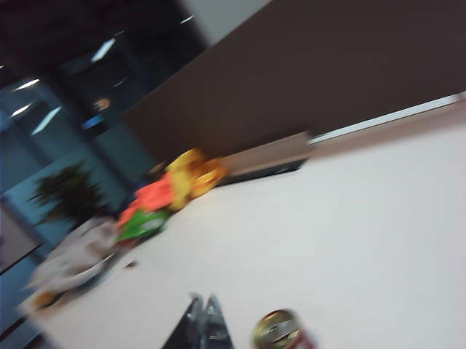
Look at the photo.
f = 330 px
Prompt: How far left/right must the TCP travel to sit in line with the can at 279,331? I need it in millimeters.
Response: right by 47 millimeters

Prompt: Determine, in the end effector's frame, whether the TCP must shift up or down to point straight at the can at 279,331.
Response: down

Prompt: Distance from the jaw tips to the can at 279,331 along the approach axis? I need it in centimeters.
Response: around 13.2 centimeters

